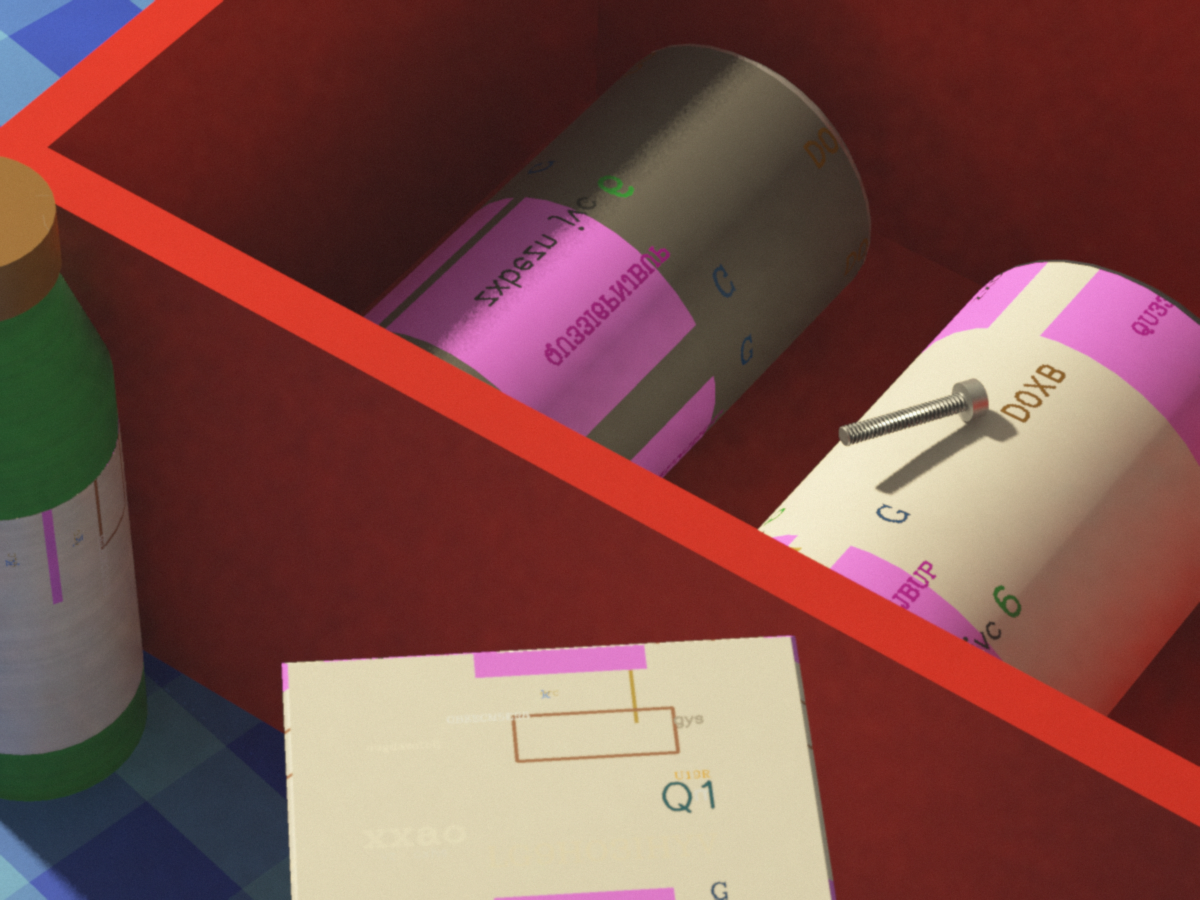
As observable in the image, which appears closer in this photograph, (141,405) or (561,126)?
(141,405)

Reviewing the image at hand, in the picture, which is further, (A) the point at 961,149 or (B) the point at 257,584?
(A) the point at 961,149

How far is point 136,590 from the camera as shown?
796mm

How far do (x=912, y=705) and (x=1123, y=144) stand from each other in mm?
206

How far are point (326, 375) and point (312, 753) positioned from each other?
17.0 centimetres

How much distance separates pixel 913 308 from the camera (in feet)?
2.874

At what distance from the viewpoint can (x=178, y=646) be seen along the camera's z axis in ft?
2.623

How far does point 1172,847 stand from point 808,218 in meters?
0.219

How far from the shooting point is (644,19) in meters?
0.895

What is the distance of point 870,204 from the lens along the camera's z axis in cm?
88.7

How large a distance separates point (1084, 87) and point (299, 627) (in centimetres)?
20.2

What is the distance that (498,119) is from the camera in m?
0.886

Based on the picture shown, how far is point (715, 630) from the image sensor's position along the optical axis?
0.682 m

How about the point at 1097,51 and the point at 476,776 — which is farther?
the point at 1097,51

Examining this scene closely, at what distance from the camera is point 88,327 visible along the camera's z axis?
720mm

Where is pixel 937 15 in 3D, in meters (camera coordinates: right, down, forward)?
(0.071, -0.092, 0.837)

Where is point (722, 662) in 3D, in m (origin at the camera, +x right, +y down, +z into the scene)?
(0.017, 0.030, 0.558)
